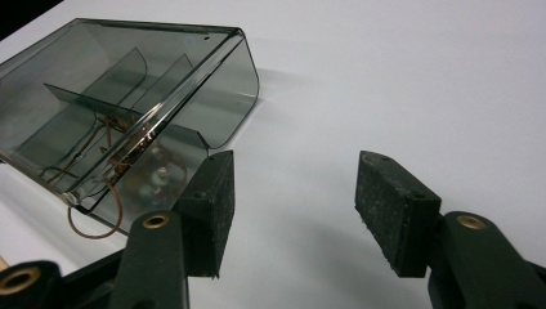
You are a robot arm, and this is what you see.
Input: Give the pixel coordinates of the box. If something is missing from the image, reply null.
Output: (121, 116)
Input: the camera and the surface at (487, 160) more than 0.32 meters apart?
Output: no
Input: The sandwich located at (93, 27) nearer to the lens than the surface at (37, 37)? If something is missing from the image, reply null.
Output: null
